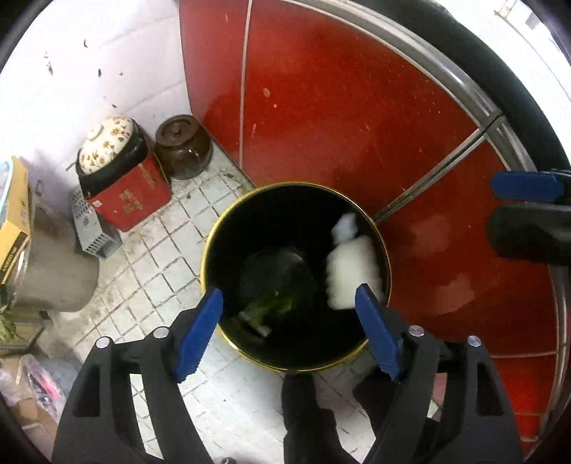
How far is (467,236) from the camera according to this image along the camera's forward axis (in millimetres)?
204

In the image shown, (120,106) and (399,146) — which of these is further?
(120,106)

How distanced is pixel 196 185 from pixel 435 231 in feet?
2.636

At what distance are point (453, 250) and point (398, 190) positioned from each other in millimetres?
115

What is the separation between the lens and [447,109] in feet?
0.475

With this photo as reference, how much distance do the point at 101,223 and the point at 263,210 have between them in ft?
2.073

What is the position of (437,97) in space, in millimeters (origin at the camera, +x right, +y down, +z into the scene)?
(147, -130, 146)

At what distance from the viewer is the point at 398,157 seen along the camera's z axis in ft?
0.775

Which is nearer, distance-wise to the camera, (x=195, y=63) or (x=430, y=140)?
(x=430, y=140)

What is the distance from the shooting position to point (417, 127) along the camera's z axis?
18.9 cm

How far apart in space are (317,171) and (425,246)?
0.231 m

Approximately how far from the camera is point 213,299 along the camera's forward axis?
3.95 inches

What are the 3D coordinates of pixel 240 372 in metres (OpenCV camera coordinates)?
(-0.154, 0.470, 0.608)

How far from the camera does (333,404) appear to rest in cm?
60.7

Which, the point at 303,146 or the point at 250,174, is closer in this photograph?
the point at 303,146

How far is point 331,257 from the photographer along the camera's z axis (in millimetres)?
402

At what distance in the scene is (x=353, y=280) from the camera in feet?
1.139

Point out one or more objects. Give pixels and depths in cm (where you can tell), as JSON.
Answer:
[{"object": "grey basket", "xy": [91, 228]}, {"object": "floral-lidded pot", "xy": [107, 143], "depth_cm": 42.7}, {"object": "metal pot", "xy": [54, 264]}, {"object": "red tin box", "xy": [132, 196], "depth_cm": 57.5}, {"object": "yellow box", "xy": [13, 214]}, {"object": "brown clay jar", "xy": [184, 145], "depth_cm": 63.8}]
